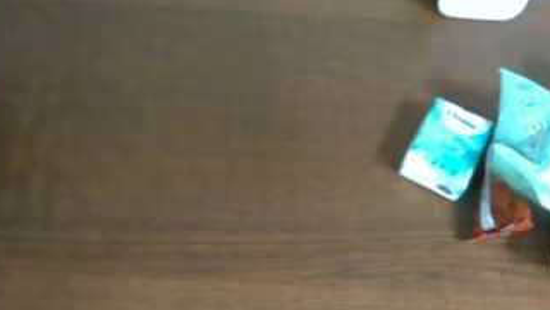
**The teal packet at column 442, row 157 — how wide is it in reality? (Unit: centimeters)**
5.1cm

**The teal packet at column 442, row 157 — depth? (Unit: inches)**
17.3in

